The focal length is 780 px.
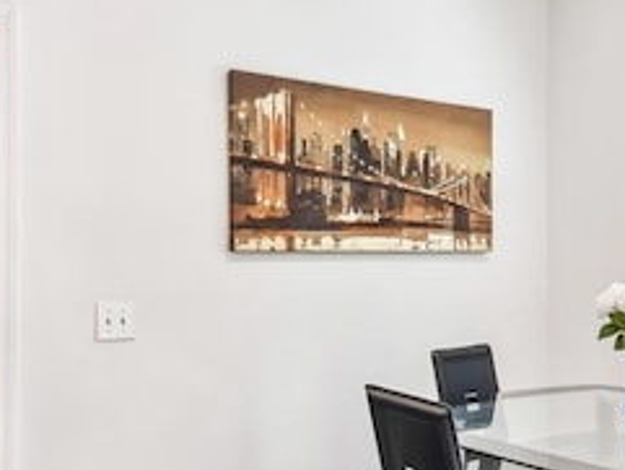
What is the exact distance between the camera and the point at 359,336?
3.02 m

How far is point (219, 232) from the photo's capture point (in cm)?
271

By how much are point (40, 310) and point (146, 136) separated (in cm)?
65

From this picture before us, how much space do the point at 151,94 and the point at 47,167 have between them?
0.42 m

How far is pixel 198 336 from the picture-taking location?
2659 mm

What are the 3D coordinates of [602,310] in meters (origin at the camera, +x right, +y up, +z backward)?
(0.81, -0.21, -2.12)

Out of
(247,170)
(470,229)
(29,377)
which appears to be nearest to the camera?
(29,377)

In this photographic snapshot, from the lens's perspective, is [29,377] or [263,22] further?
[263,22]

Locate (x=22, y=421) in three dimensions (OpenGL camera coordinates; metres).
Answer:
(-0.86, -0.56, -2.31)

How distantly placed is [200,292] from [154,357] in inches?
10.6

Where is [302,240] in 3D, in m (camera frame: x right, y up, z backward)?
(-0.03, -0.02, -2.88)

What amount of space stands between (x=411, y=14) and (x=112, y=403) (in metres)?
1.93

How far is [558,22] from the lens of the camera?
12.0 ft

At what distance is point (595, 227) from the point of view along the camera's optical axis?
345 centimetres

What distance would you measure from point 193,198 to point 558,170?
6.05ft

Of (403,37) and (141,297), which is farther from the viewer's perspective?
(403,37)

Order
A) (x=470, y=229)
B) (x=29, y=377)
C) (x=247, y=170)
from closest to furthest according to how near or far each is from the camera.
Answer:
(x=29, y=377)
(x=247, y=170)
(x=470, y=229)

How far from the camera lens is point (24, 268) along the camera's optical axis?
234cm

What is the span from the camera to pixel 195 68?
8.81ft

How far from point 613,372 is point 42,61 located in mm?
2565

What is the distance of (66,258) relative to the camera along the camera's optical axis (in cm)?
242

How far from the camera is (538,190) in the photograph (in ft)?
11.9

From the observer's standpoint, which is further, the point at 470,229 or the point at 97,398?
the point at 470,229
